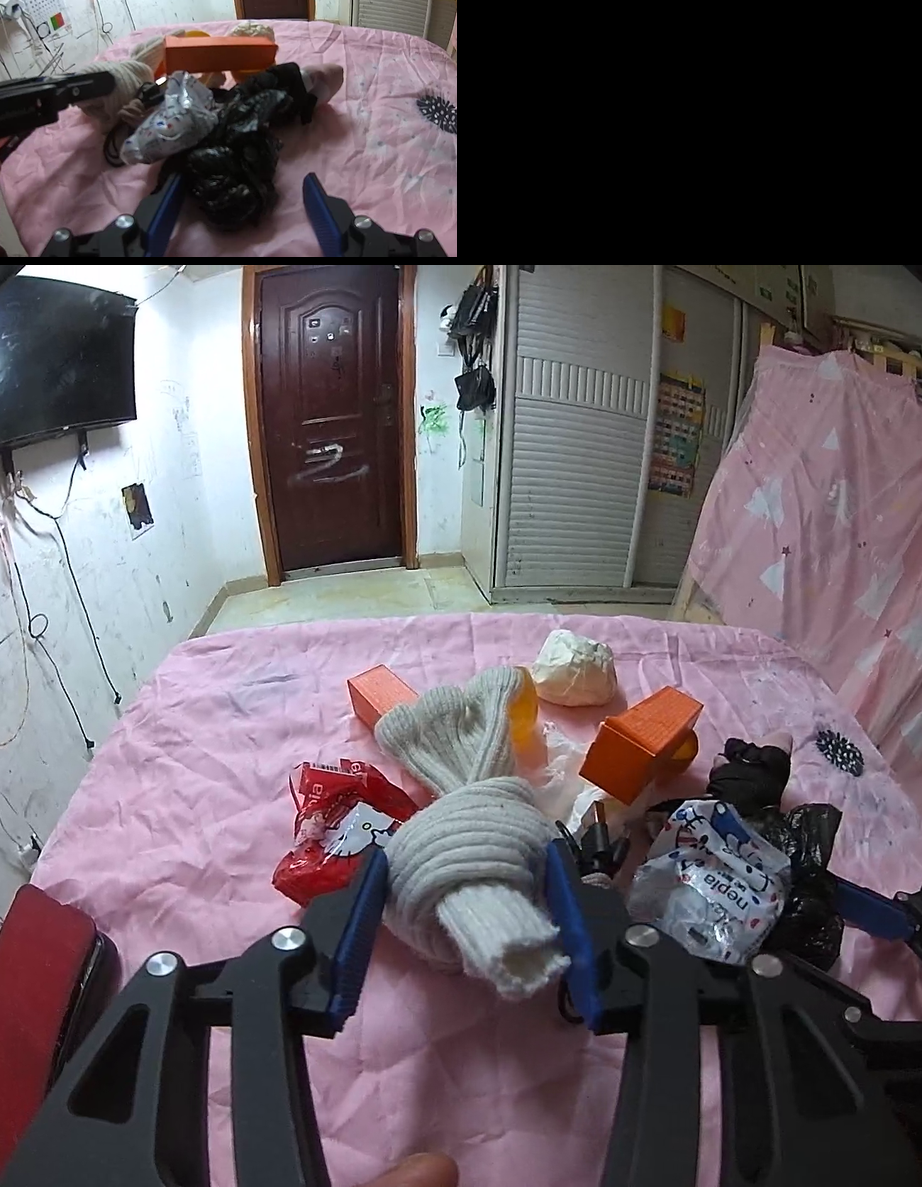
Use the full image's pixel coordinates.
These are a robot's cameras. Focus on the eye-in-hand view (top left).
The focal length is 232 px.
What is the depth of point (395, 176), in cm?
11.7
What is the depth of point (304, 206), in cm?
11.0
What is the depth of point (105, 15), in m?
1.085
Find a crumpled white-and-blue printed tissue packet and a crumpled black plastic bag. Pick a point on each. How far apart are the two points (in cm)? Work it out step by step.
Crumpled white-and-blue printed tissue packet: pixel (168, 126), depth ~ 11.4 cm
Crumpled black plastic bag: pixel (235, 182), depth ~ 10.2 cm
Difference in the image plane ~ 4.3 cm
Depth difference = 11.4 - 10.2 = 1.2 cm
Distance = sqrt(difference in the image plane**2 + depth difference**2) = sqrt(4.3**2 + 1.2**2) = 4.5 cm
